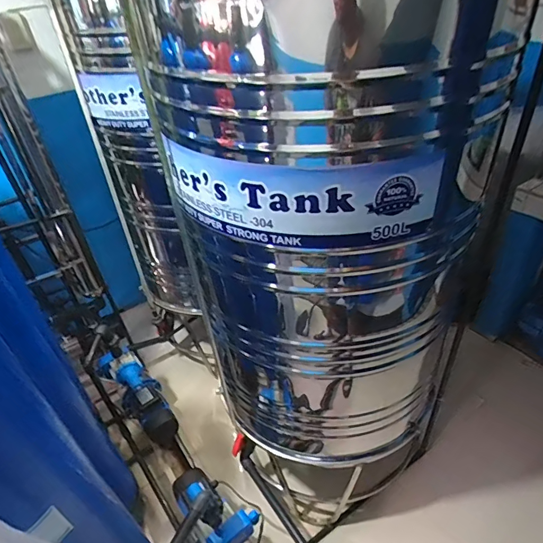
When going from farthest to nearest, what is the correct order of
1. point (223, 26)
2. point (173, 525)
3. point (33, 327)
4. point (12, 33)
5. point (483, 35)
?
point (12, 33), point (173, 525), point (33, 327), point (483, 35), point (223, 26)

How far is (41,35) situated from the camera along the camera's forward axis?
5.946 ft

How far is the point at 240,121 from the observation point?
0.772m

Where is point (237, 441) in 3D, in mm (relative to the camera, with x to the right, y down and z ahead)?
(-134, 665, 1561)

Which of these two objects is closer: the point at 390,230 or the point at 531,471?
the point at 390,230

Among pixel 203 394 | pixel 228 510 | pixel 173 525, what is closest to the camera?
pixel 228 510

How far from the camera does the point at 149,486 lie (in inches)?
63.05

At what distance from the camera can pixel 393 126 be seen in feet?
2.324

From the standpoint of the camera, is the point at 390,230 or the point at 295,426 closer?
the point at 390,230

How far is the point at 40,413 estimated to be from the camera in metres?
0.679

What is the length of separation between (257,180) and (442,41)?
1.360 ft

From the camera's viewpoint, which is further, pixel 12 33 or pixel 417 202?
pixel 12 33

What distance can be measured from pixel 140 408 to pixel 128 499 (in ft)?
1.204

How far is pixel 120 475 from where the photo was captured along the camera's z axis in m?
1.413

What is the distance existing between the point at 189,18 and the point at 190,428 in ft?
5.934

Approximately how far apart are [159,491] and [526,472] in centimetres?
162.3

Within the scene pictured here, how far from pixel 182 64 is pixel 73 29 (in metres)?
0.838

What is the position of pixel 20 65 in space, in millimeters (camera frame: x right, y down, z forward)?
(-1051, -860, 1792)

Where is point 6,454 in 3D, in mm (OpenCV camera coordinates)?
(-406, 282, 620)

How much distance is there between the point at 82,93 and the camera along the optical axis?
1.436m

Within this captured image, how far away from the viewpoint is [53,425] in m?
0.710

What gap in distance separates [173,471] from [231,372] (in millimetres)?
788

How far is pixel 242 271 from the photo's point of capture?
3.101ft
